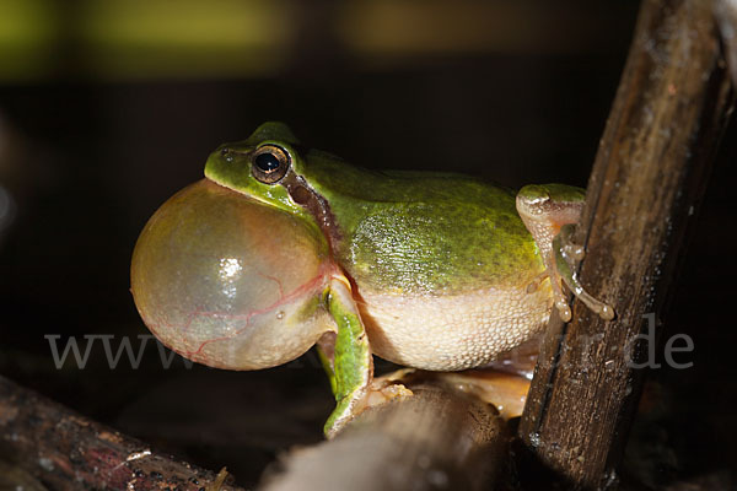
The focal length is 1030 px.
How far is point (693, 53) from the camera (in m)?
0.080
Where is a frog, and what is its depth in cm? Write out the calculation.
Position in the image: (353, 265)
Endpoints: (132, 262), (611, 309)
Size in the image = √((611 − 132)² + (309 − 262)²) = 481 px
True size ≈ 4.8 cm
Depth = focal length × true size / size in the image = 1030 × 4.8 / 481 = 10.3 cm
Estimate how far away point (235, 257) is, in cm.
9.8
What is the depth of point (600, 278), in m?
0.090
